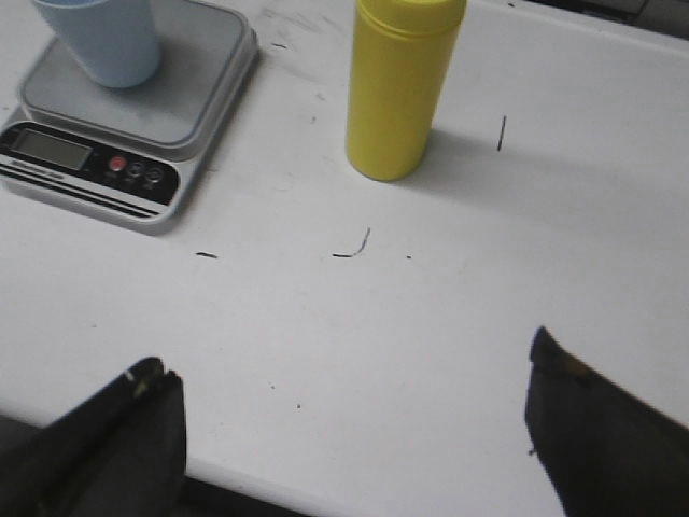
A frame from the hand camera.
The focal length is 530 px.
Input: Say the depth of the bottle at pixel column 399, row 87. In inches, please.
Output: Maybe 12.9 in.
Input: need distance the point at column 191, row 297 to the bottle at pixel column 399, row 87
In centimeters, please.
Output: The distance is about 20.0 cm.
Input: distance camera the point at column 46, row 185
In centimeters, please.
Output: About 38.2 cm.
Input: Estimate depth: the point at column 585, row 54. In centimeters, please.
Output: That's 49.8 cm.
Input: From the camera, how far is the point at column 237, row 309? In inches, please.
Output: Close to 14.6 in.
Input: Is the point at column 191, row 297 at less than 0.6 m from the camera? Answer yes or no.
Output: yes
